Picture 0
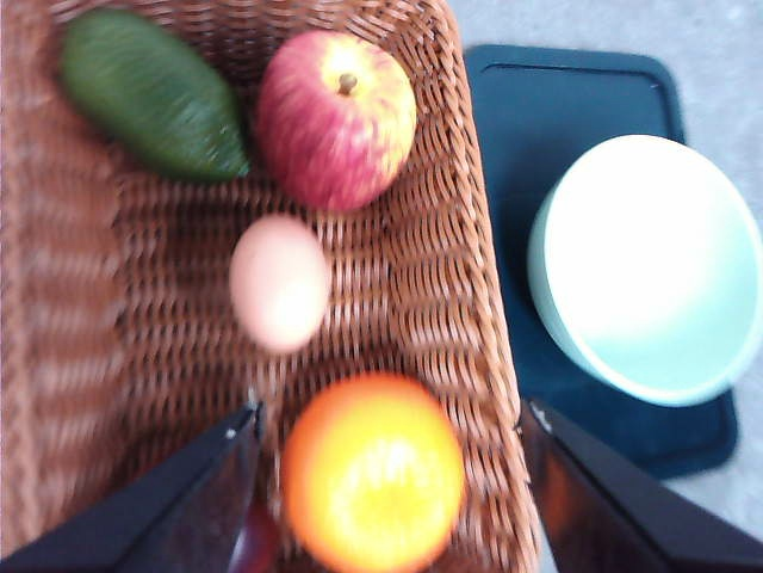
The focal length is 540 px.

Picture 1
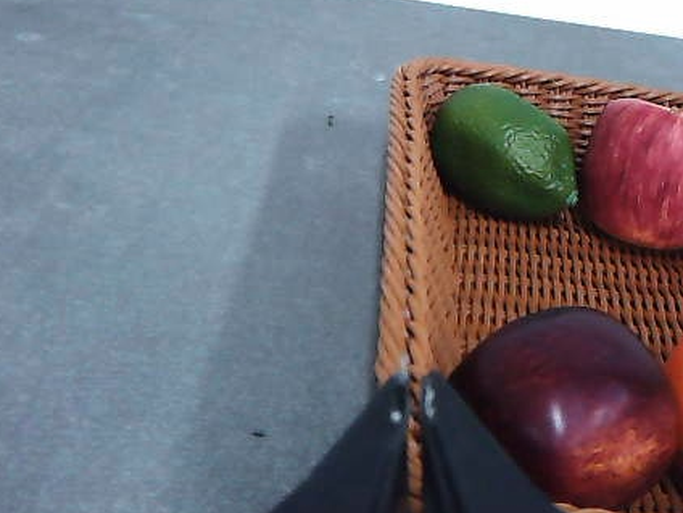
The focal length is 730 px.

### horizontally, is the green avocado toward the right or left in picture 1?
Right.

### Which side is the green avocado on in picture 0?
Left.

